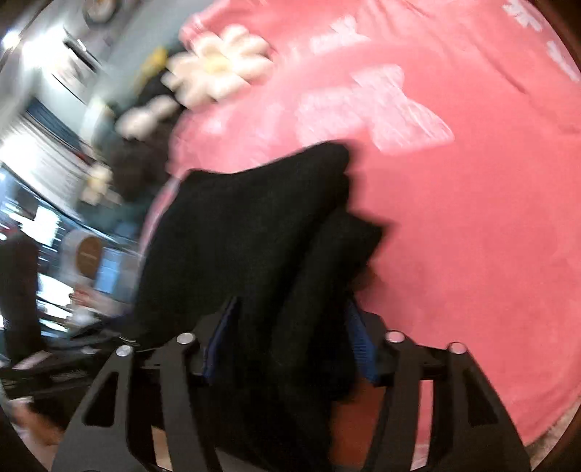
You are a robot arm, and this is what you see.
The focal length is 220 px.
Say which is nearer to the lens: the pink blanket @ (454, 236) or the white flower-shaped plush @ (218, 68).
the pink blanket
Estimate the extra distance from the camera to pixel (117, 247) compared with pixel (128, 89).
around 93.4 cm
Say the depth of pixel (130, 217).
around 116.8 cm
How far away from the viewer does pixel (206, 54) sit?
around 77.6 cm
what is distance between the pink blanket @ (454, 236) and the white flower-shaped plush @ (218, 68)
around 109.1 cm
